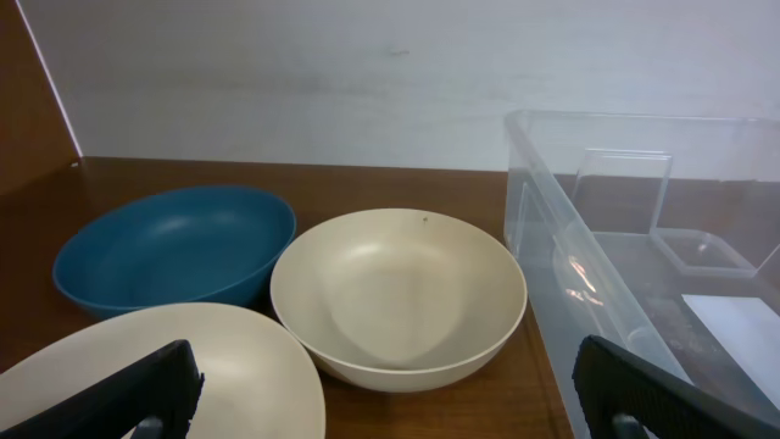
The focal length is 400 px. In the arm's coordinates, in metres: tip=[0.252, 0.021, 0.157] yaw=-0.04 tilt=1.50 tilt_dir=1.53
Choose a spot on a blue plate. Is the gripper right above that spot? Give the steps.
Blue plate: pixel (188, 245)
Where the gripper would land: below the picture
Offset right in the picture ≈ -0.217 m
Offset up in the picture ≈ 0.290 m
Picture right, in the arm's axes = (cos(yaw), sin(yaw)) = (cos(-0.04), sin(-0.04)) = (0.999, -0.040)
Picture up, in the arm's axes = (-sin(yaw), cos(yaw)) = (0.040, 0.999)
Move = offset right · picture right + offset up · picture up = -0.217 · (0.999, -0.040) + 0.290 · (0.040, 0.999) = (-0.205, 0.298) m
Target = tip + move = (0.252, 0.021) + (-0.205, 0.298) = (0.047, 0.319) m
Length of the move = √((-0.205)² + 0.298²) = 0.362 m
Lined up (within 0.02 m)? 0.362 ≥ 0.02, so no
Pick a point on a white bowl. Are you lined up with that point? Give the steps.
White bowl: pixel (399, 294)
Where the gripper would land: below the picture
Offset right in the picture ≈ 0.011 m
Offset up in the picture ≈ 0.216 m
Picture right, in the arm's axes = (cos(yaw), sin(yaw)) = (cos(-0.04), sin(-0.04)) = (0.999, -0.040)
Picture up, in the arm's axes = (-sin(yaw), cos(yaw)) = (0.040, 0.999)
Move = offset right · picture right + offset up · picture up = 0.011 · (0.999, -0.040) + 0.216 · (0.040, 0.999) = (0.020, 0.215) m
Target = tip + move = (0.252, 0.021) + (0.020, 0.215) = (0.272, 0.236) m
Length of the move = √(0.020² + 0.215²) = 0.216 m
Lined up (within 0.02 m)? 0.216 ≥ 0.02, so no
